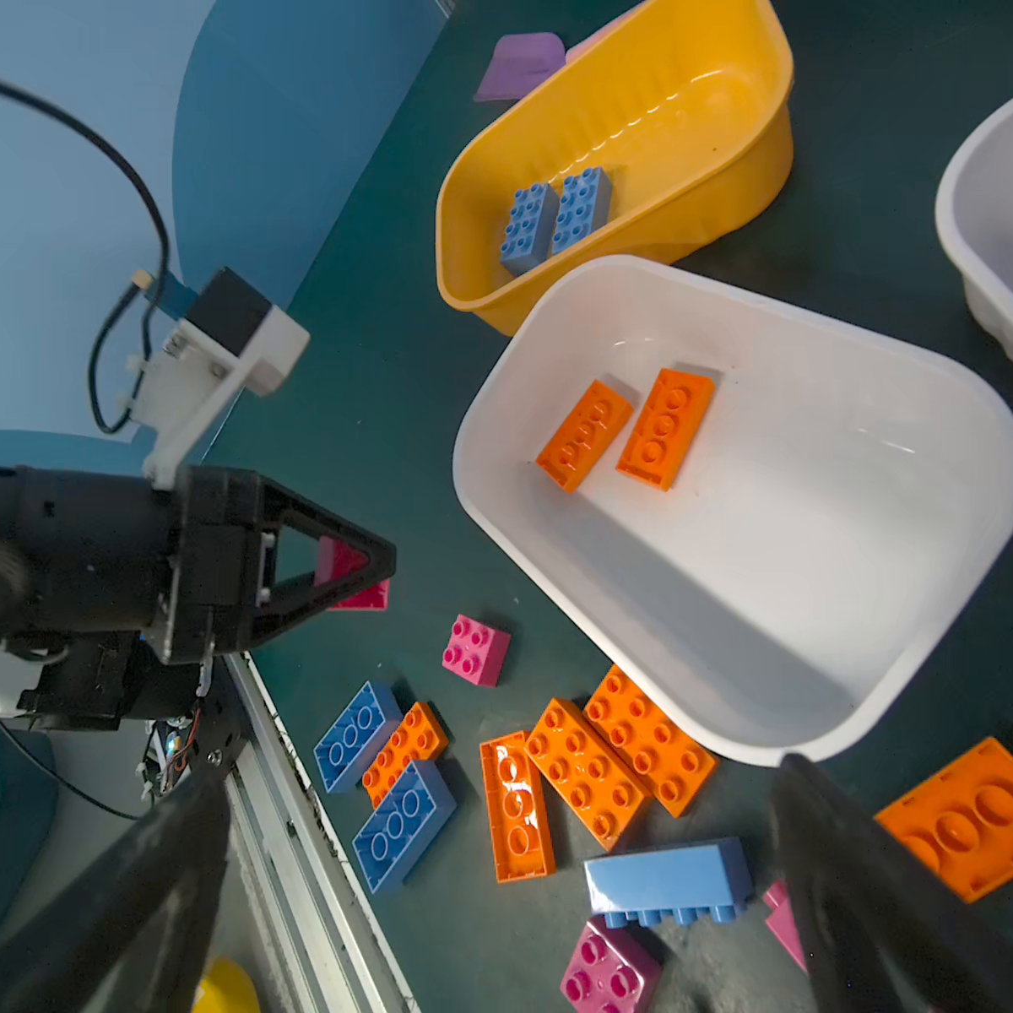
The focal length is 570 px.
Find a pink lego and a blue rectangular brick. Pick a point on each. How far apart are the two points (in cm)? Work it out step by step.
Pink lego: pixel (474, 656), depth ~ 34.9 cm
Blue rectangular brick: pixel (694, 880), depth ~ 23.2 cm
Gap in the image plane ~ 10.5 cm
Depth gap = 34.9 - 23.2 = 11.7 cm
Straight-line distance = sqrt(gap in the image plane**2 + depth gap**2) = sqrt(10.5**2 + 11.7**2) = 15.7 cm
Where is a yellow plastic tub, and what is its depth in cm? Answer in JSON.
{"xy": [665, 107], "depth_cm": 42.4}
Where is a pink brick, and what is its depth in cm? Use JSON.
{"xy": [339, 560], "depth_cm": 24.9}
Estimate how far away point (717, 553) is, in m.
0.30
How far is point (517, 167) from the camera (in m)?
0.47
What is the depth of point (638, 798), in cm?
26.5
